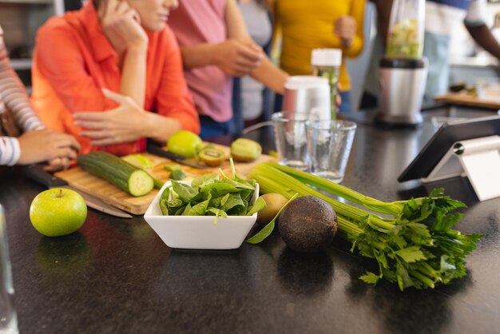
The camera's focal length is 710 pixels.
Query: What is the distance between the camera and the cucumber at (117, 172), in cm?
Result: The depth is 120.0 centimeters.
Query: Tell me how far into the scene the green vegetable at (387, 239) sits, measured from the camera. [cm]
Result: It's about 91.2 centimeters away.
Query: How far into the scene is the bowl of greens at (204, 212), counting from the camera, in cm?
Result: The depth is 96.9 centimeters.
